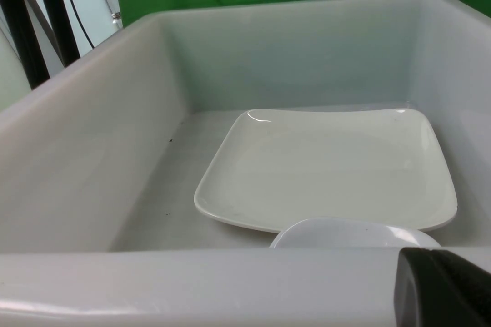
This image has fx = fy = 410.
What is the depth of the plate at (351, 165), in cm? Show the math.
Physical size: about 25.3 cm
Edge pixels: (206, 170), (447, 169)
Size in pixels = sqrt((447 - 206)^2 + (170 - 169)^2) = 241 px
Distance from the camera = focal length * physical size / size in pixels = 410 * 25.3 / 241 = 43.0 cm
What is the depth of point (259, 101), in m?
0.614
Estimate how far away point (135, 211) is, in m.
0.419
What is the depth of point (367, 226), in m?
0.317
